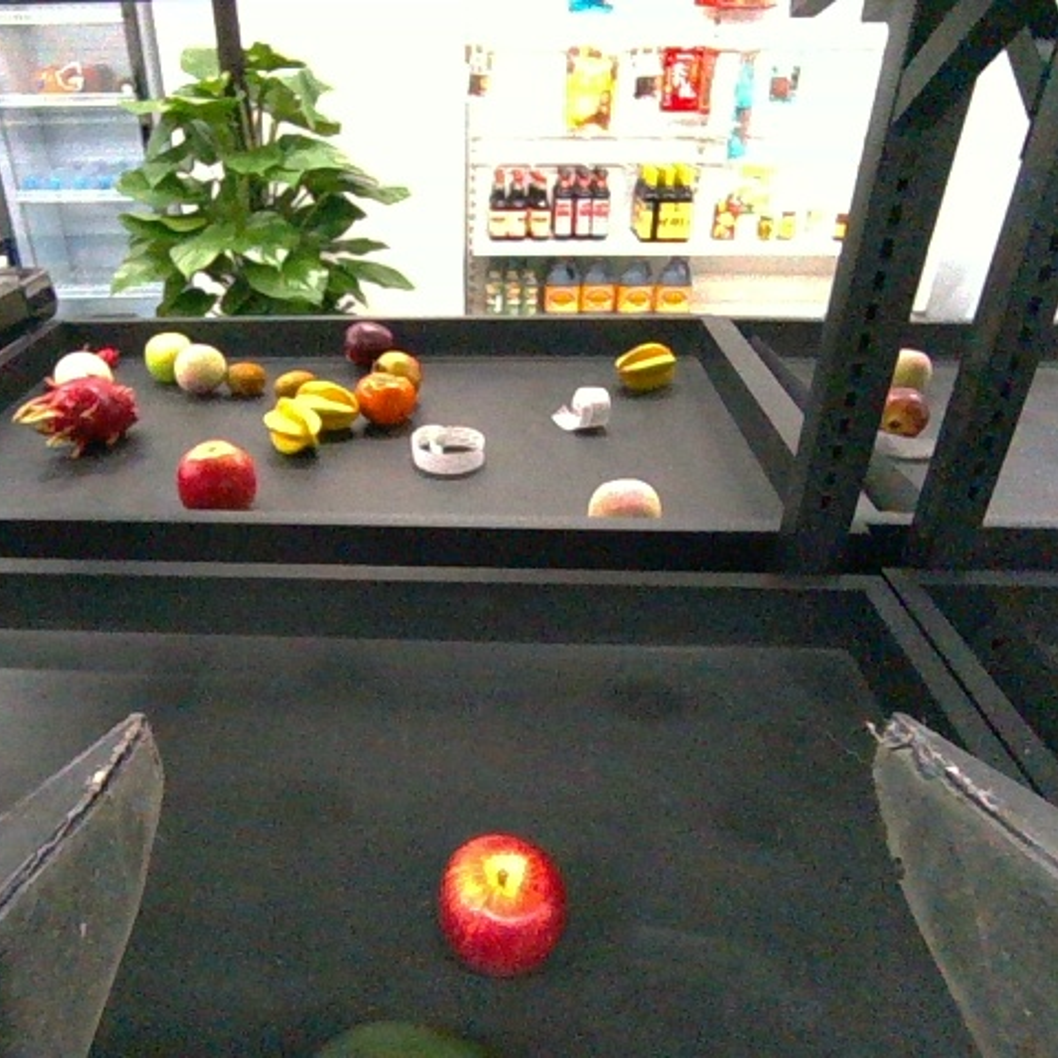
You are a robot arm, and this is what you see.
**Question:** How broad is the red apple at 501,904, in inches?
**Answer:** 3.0 in

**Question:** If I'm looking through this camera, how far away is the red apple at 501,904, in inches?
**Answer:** 20.7 in

